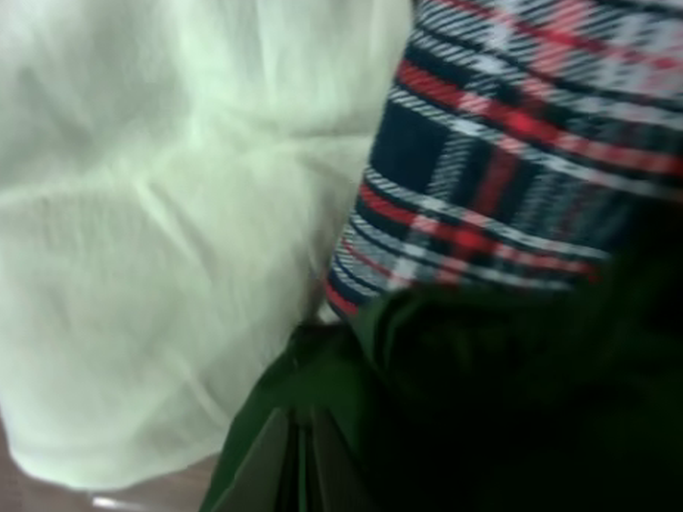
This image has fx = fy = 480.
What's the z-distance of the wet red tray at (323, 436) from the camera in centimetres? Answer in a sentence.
I can't find the wet red tray in this picture.
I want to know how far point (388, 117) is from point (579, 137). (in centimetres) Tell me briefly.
Close to 4.5 cm.
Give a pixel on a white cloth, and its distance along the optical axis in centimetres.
(130, 214), 14.2 cm
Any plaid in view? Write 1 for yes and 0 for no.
1
